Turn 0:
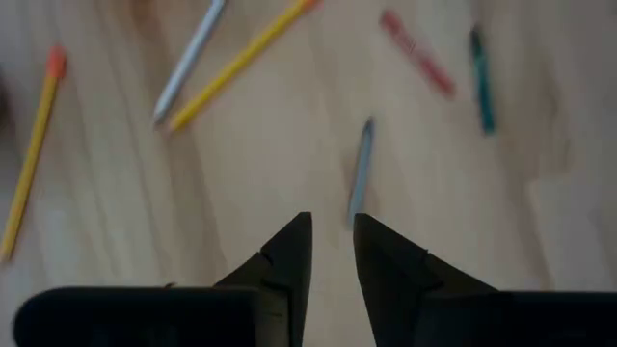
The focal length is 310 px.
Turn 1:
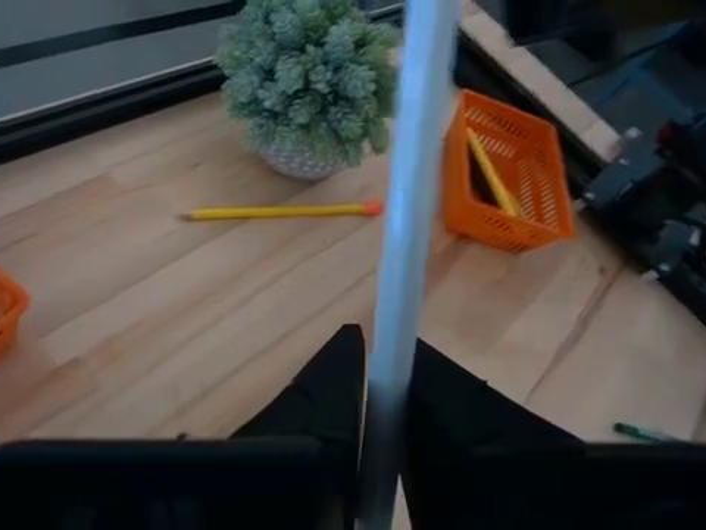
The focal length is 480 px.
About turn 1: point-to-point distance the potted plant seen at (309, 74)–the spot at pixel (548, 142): 0.30 meters
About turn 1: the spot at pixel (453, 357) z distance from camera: 0.39 meters
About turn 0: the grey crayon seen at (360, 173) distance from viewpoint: 0.25 meters
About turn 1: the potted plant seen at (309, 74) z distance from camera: 0.33 meters
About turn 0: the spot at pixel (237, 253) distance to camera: 0.25 meters
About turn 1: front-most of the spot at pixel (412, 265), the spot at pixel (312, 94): the spot at pixel (412, 265)
